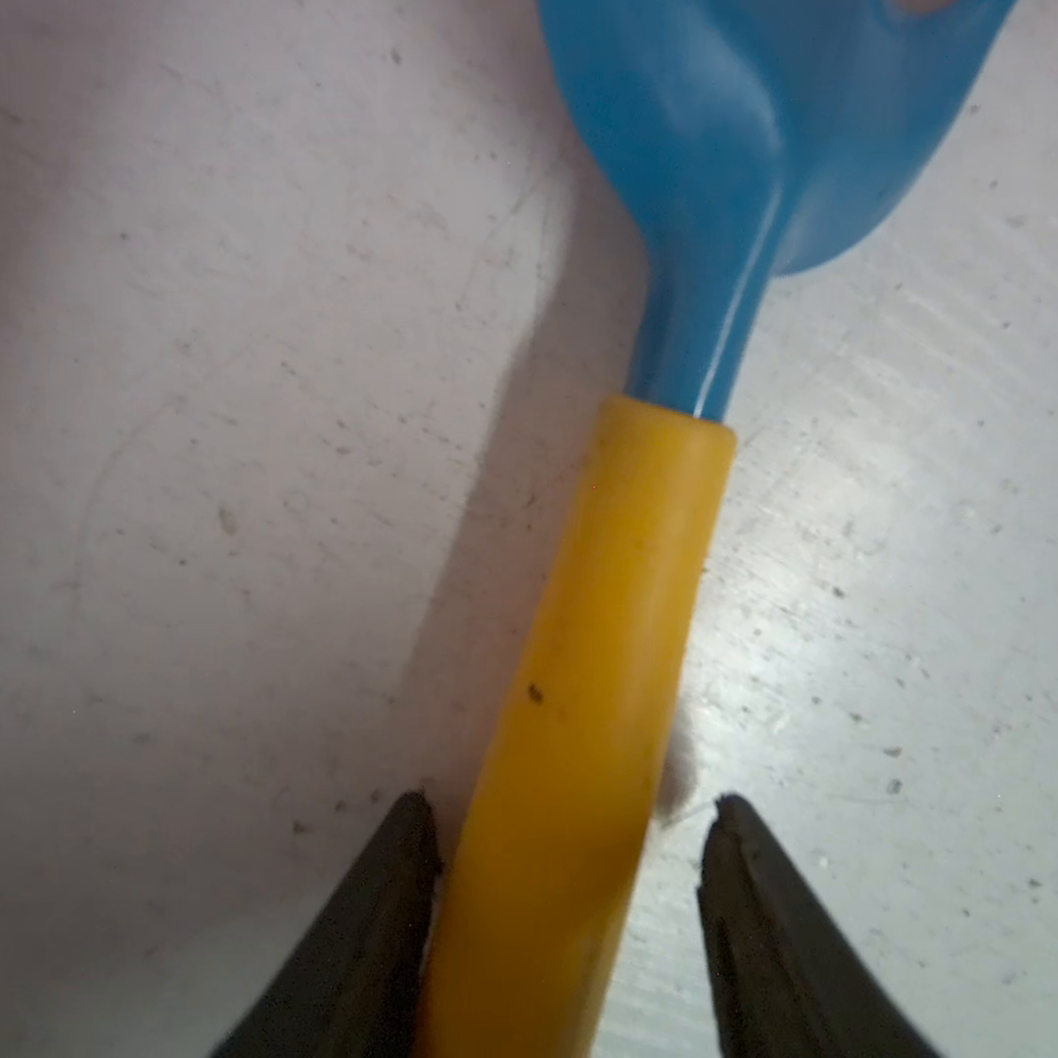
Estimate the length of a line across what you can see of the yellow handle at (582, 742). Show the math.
Actual size ≈ 2.1 cm
Edges: (499, 721), (663, 764)
Size in the image = √((663 - 499)² + (764 - 721)²) = 170 px
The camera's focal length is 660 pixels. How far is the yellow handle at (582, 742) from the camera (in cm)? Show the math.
Depth = focal length × actual size / size in the image = 660 × 2.1 / 170 = 8.2 cm
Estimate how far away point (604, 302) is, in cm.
8.8
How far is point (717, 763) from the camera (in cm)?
10.3
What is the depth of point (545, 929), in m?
0.078
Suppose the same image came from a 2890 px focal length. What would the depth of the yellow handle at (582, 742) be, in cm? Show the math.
Depth = focal length × actual size / size in the image = 2890 × 2.1 / 170 = 35.7 cm
